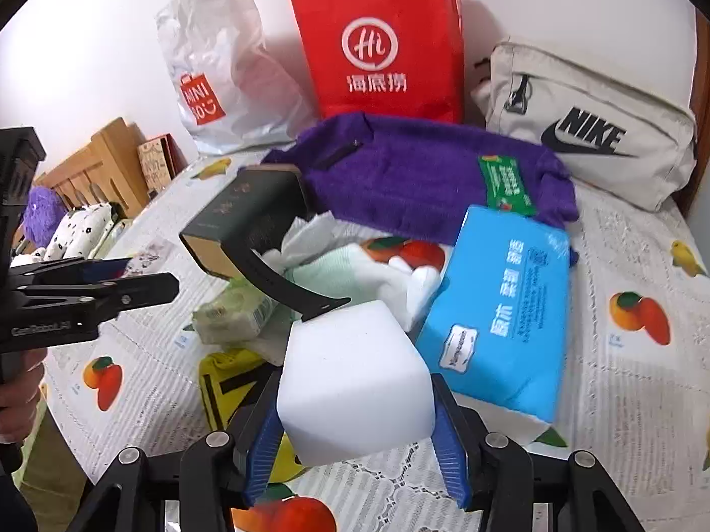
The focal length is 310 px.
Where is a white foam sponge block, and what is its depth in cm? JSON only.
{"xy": [355, 391], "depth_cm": 9.7}
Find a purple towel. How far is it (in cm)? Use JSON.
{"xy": [414, 177], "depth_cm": 35.1}
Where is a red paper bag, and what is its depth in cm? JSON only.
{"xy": [382, 36], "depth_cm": 30.9}
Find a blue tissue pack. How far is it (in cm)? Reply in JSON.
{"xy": [495, 330], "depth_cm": 15.8}
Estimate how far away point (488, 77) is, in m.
0.365
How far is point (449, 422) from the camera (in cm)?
8.3
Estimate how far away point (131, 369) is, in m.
0.245
